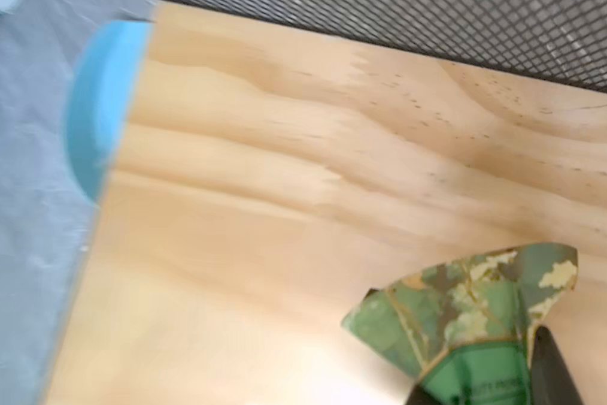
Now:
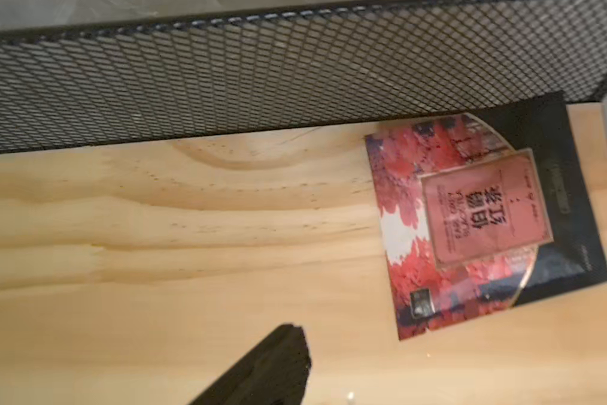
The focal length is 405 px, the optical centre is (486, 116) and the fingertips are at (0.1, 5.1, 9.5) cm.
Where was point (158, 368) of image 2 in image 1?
[380, 361]
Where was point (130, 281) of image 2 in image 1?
[365, 231]
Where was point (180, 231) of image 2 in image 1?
[437, 185]
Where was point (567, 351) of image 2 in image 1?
out of view
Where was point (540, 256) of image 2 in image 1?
out of view
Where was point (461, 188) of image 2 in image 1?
out of view
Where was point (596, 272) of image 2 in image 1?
out of view
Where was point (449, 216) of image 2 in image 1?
out of view
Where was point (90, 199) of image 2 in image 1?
[332, 108]
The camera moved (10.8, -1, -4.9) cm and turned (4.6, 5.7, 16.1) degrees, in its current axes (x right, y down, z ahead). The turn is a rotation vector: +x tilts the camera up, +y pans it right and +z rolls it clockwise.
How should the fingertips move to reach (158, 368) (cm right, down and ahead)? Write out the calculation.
Same point in image 1: (380, 361)
Lens distortion: small
Without the rotation = (380, 361) rotated by (-4.6, -5.7, -16.1) degrees = (413, 442)
Shift in x = 413 - 158 = 255 px
Pixels from centre = 413 - 486 = -73 px
Depth = (focal length * move right - pixels from centre * move ahead) / shift = (405 * 10.8 - (-73) * (-4.9)) / 255 = (4374 - 357.7) / 255 = 4016.3 / 255 = 15.8 cm
Right of the camera ~ -12.9 cm
Down from the camera ~ 9.2 cm
Offset = (right, down, depth) - fingertips = (-12.9, 9.2, 15.8) - (0.1, 5.1, 9.5) = (-13.0, 4.1, 6.3) cm
Between the fingers? no
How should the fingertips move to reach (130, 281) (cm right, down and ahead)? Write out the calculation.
Same point in image 1: (365, 231)
Lens distortion: small
Without the rotation = (365, 231) rotated by (-4.6, -5.7, -16.1) degrees = (360, 308)
Shift in x = 360 - 130 = 230 px
Pixels from centre = 360 - 486 = -126 px
Depth = (focal length * move right - pixels from centre * move ahead) / shift = (405 * 10.8 - (-126) * (-4.9)) / 230 = (4374 - 617.4) / 230 = 3756.6 / 230 = 16.3 cm
Right of the camera ~ -14.4 cm
Down from the camera ~ 6.2 cm
Offset = (right, down, depth) - fingertips = (-14.4, 6.2, 16.3) - (0.1, 5.1, 9.5) = (-14.5, 1.1, 6.8) cm
Between the fingers? no
